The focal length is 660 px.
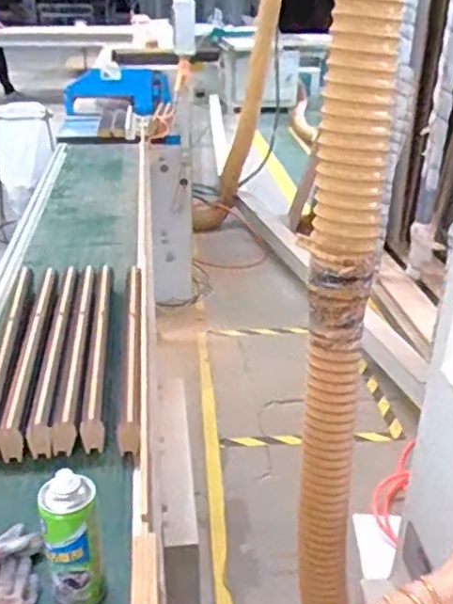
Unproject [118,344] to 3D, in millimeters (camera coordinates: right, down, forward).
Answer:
(-206, 82, 1259)

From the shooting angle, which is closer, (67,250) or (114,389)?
(114,389)

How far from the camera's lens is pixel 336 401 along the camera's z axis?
1.312m

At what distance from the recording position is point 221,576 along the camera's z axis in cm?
202.4

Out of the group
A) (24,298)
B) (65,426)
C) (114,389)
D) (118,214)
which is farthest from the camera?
(118,214)

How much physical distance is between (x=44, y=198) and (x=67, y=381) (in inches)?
45.16

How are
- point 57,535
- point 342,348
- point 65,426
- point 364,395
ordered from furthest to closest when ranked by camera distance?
point 364,395 > point 342,348 > point 65,426 > point 57,535

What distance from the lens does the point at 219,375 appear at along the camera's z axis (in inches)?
109.32

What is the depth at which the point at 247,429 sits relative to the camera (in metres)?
2.416

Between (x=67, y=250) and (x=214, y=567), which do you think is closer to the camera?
(x=67, y=250)

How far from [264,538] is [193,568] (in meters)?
1.004

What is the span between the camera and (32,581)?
0.789 m

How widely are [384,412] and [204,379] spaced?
29.09 inches

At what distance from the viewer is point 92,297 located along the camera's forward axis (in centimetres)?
141.4

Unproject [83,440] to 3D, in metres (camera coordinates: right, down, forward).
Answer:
(-0.225, 0.217, 1.025)

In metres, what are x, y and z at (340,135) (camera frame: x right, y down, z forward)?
(0.192, -0.281, 1.136)

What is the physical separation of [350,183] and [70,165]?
149.5 cm

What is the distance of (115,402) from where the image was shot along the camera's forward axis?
108.5 cm

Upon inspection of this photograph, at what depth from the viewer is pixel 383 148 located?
1.139 meters

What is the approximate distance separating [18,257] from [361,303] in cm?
93.6

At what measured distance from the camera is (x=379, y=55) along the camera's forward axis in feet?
3.565

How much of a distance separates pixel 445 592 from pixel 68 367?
90.5 centimetres
